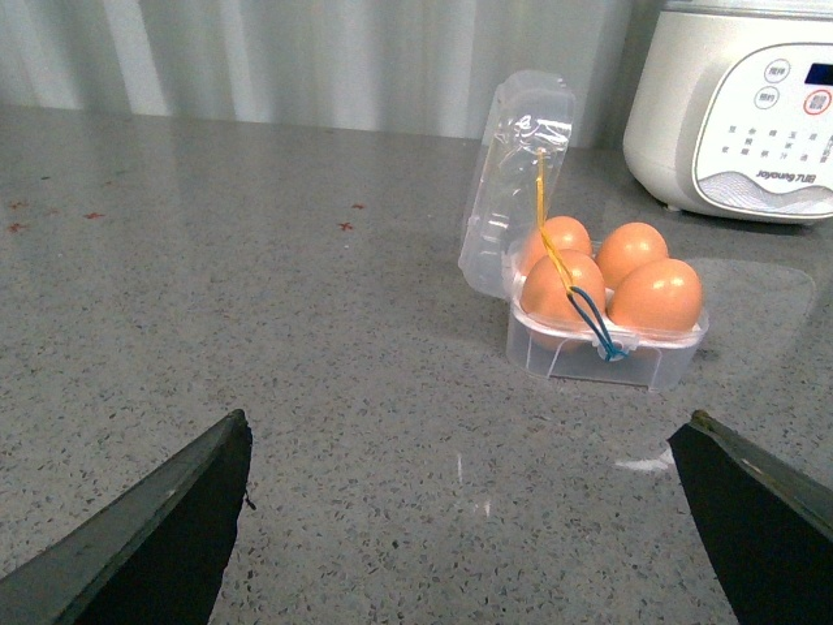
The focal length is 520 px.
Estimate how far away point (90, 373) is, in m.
0.258
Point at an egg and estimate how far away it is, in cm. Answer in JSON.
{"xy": [660, 293], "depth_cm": 24.9}
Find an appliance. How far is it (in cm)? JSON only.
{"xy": [730, 129], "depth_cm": 41.9}
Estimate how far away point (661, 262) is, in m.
0.260
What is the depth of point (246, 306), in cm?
31.6
